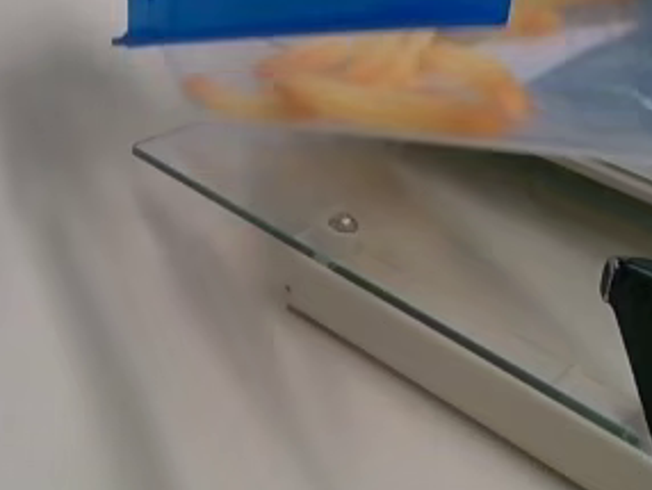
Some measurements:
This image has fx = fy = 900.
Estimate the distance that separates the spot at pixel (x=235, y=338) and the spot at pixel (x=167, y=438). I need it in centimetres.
about 4.4 cm

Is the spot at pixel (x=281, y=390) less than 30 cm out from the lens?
yes

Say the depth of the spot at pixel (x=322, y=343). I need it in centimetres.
about 25.6 cm

